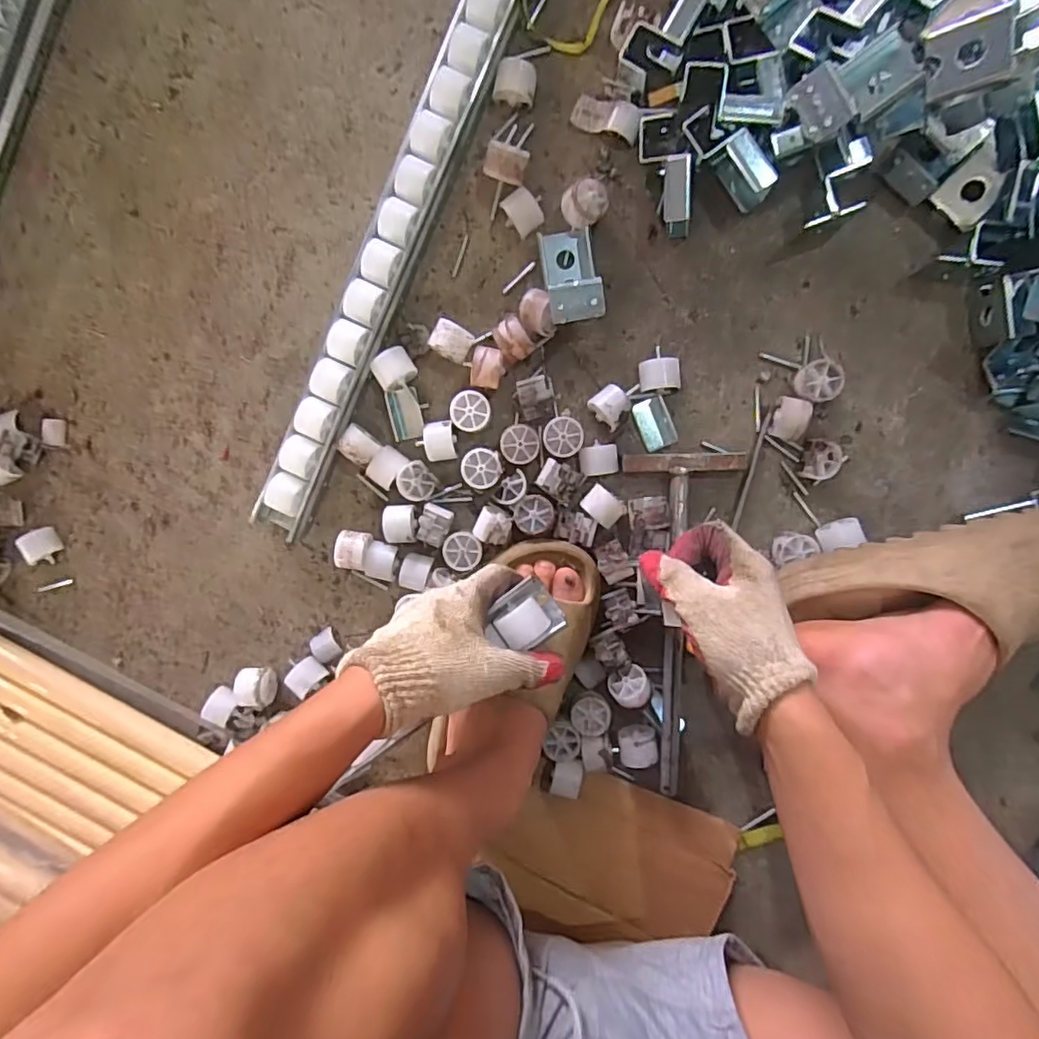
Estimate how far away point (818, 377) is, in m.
0.488
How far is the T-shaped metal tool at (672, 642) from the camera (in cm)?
52.0
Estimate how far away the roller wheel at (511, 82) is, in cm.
49.5
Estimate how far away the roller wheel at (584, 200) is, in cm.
49.6
